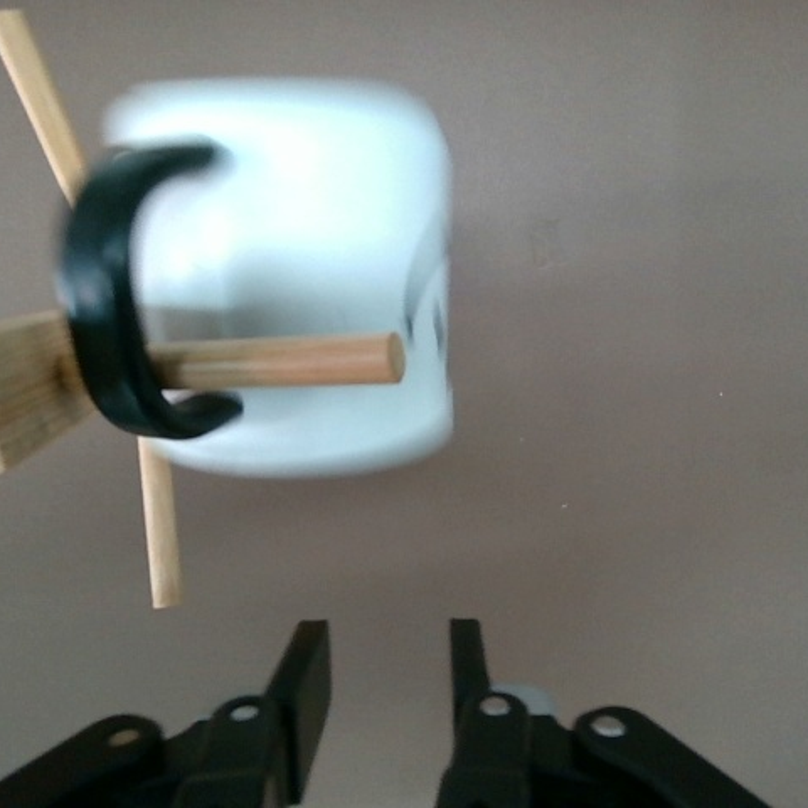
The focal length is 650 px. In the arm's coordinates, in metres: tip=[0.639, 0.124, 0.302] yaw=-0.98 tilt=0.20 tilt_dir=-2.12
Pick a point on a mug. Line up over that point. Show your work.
Mug: at (255, 206)
Spot straight below the gripper: (379, 386)
Offset right in the image ≈ -0.031 m
Offset up in the image ≈ 0.111 m
Image right, in the arm's axes = (cos(yaw), sin(yaw)) = (cos(-0.98), sin(-0.98)) = (0.557, -0.830)
Image up, in the arm's axes = (-sin(yaw), cos(yaw)) = (0.830, 0.557)
Move = offset right * image right + offset up * image up = -0.031 * (0.557, -0.830) + 0.111 * (0.830, 0.557) = (0.075, 0.088) m
Target = tip + move = (0.639, 0.124) + (0.075, 0.088) = (0.714, 0.212) m
Length of the move = sqrt(0.075^2 + 0.088^2) = 0.116 m
Lined up already (within 0.02 m)? 0.116 >= 0.02, so no
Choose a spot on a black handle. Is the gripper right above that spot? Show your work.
Black handle: at (95, 268)
Spot straight below the gripper: (379, 386)
Offset right in the image ≈ -0.051 m
Offset up in the image ≈ 0.098 m
Image right, in the arm's axes = (cos(yaw), sin(yaw)) = (cos(-0.98), sin(-0.98)) = (0.557, -0.830)
Image up, in the arm's axes = (-sin(yaw), cos(yaw)) = (0.830, 0.557)
Move = offset right * image right + offset up * image up = -0.051 * (0.557, -0.830) + 0.098 * (0.830, 0.557) = (0.053, 0.097) m
Target = tip + move = (0.639, 0.124) + (0.053, 0.097) = (0.692, 0.221) m
Length of the move = sqrt(0.053^2 + 0.097^2) = 0.111 m
Lined up (within 0.02 m)? 0.111 >= 0.02, so no
